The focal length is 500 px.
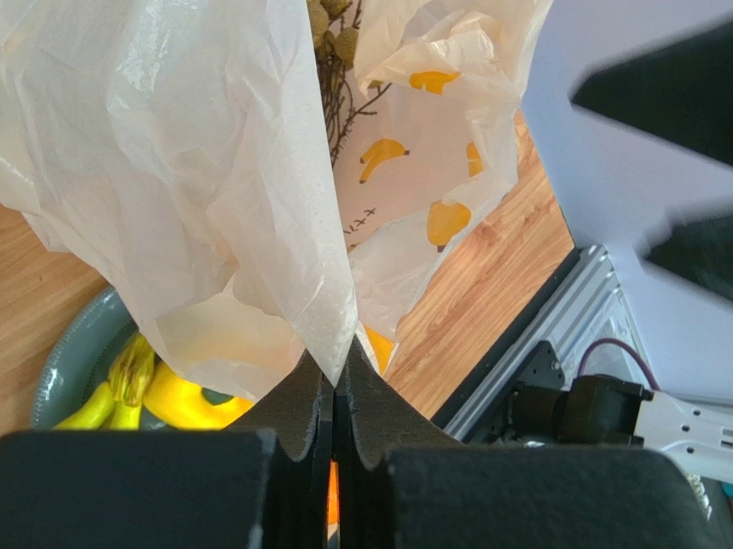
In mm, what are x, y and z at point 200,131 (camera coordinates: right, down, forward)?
(-36, -31, 105)

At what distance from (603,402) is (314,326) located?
1.509ft

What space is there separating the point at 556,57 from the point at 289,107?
0.64 meters

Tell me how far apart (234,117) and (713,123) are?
170mm

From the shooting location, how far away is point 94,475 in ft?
0.10

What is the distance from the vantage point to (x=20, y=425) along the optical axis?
29.5 cm

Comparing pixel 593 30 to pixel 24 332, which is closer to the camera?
pixel 24 332

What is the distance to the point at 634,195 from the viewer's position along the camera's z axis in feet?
2.24

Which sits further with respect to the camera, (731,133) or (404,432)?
(731,133)

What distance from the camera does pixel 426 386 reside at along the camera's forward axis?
0.52m

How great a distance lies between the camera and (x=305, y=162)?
10.1 centimetres

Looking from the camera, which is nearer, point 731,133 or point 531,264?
point 731,133

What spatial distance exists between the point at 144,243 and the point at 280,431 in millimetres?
69

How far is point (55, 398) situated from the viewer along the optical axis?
0.30 meters

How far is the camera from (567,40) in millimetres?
616

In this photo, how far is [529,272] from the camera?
0.64 metres

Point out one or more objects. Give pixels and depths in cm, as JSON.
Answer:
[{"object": "bag", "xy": [187, 172], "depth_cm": 11.0}]

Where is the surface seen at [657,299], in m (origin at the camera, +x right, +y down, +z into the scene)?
(0.428, 0.037, 0.754)
